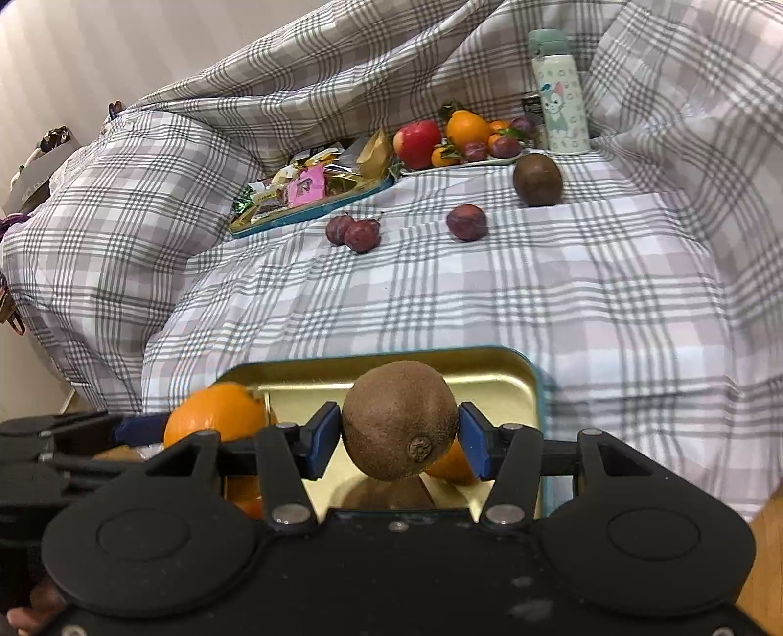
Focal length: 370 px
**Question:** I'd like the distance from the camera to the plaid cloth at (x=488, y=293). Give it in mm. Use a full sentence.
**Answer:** Looking through the camera, the plaid cloth at (x=488, y=293) is about 322 millimeters away.

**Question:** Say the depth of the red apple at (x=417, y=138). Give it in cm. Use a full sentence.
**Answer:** The z-distance from the camera to the red apple at (x=417, y=138) is 50.0 centimeters.

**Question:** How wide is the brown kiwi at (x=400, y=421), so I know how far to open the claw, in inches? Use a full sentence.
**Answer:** To grasp the brown kiwi at (x=400, y=421), the gripper must open about 1.8 inches.

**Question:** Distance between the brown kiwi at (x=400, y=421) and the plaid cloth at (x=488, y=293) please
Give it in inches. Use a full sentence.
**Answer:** The straight-line distance between the brown kiwi at (x=400, y=421) and the plaid cloth at (x=488, y=293) is 8.7 inches.

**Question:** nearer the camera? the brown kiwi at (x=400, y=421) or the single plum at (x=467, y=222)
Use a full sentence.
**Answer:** Between the brown kiwi at (x=400, y=421) and the single plum at (x=467, y=222), the one closer to the camera is the brown kiwi.

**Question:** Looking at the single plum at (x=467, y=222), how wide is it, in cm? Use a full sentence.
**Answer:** The width of the single plum at (x=467, y=222) is 4.2 centimeters.

